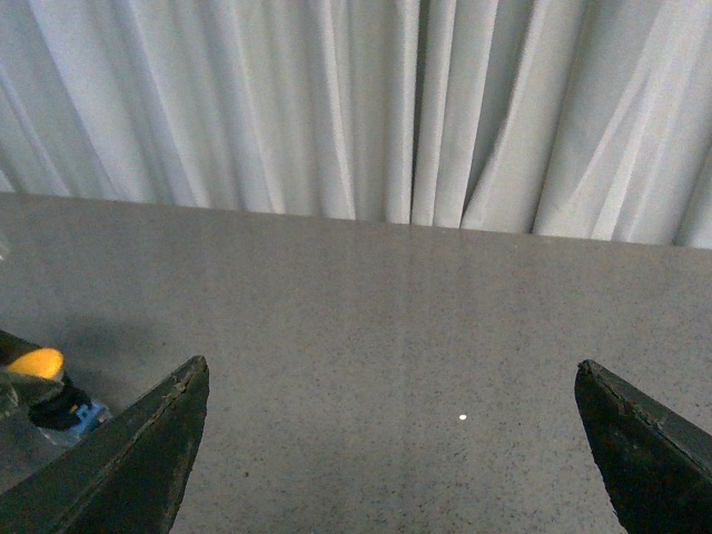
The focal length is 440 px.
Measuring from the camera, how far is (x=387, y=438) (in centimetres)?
36.4

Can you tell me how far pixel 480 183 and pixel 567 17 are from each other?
209 mm

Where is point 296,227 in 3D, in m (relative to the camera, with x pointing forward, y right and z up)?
(0.693, -0.093, 0.070)

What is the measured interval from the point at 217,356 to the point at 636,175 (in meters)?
0.55

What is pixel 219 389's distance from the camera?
414mm

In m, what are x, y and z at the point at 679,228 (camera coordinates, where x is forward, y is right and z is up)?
(0.591, 0.435, 0.059)

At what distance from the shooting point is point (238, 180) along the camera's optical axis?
72.7cm

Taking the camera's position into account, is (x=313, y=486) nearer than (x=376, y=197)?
Yes

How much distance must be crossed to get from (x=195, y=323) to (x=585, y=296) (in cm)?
45.4

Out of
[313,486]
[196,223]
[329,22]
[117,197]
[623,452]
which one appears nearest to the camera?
[623,452]

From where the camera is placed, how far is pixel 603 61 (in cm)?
47.9

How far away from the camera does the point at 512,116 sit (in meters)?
0.53

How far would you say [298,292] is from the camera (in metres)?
0.55

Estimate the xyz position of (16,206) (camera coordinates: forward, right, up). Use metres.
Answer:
(0.789, -0.612, 0.119)

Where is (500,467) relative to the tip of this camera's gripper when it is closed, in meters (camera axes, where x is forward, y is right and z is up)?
(0.238, 0.103, -0.128)

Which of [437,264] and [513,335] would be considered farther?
[437,264]

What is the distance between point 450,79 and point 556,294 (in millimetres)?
287

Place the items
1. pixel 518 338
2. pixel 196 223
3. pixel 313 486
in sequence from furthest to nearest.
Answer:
pixel 196 223 → pixel 518 338 → pixel 313 486

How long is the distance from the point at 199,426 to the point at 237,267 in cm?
52.1

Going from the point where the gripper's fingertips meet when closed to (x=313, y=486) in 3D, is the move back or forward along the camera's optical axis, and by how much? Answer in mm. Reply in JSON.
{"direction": "forward", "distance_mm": 230}

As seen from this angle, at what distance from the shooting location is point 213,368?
0.44 m

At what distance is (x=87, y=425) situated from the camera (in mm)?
331

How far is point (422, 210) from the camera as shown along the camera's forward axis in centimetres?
66.0

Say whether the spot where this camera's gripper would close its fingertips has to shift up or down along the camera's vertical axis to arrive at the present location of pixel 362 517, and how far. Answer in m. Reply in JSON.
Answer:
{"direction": "down", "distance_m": 0.151}

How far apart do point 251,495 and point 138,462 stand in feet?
0.95

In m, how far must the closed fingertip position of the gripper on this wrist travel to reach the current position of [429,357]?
0.35
